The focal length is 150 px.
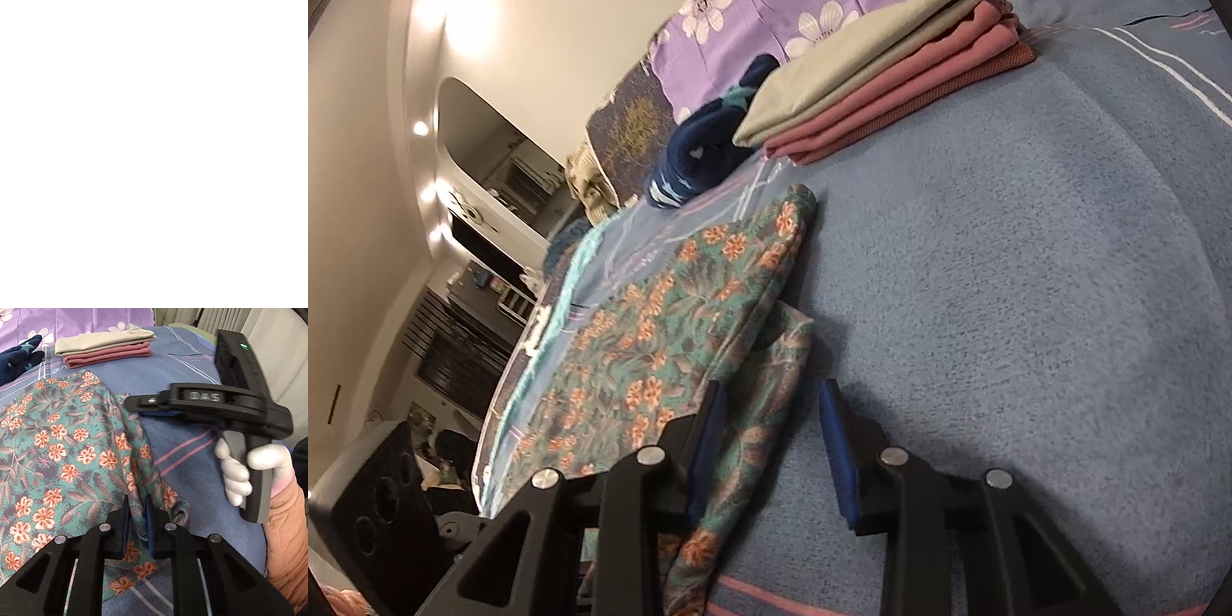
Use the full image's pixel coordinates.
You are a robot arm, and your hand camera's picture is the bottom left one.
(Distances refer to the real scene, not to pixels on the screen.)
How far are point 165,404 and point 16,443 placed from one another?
181 mm

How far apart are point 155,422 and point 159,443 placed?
31mm

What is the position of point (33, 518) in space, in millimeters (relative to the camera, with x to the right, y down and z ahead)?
(-105, 51, 90)

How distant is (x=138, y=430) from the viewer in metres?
0.157

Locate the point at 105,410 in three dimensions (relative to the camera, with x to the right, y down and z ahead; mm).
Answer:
(-55, -60, 158)

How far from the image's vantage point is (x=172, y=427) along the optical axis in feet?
0.574

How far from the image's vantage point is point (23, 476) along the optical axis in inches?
4.09

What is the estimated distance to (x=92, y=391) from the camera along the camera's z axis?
16.7 cm

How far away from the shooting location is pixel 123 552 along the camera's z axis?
2.54 inches

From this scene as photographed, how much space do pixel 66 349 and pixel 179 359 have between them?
0.260m

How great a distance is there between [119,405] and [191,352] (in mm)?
515

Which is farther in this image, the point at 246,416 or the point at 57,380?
the point at 57,380

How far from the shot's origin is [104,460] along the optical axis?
0.428ft

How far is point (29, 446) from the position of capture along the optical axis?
121mm

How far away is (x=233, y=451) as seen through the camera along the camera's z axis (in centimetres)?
14.0

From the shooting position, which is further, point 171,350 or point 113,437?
point 171,350

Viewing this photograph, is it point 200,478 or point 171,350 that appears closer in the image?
point 200,478
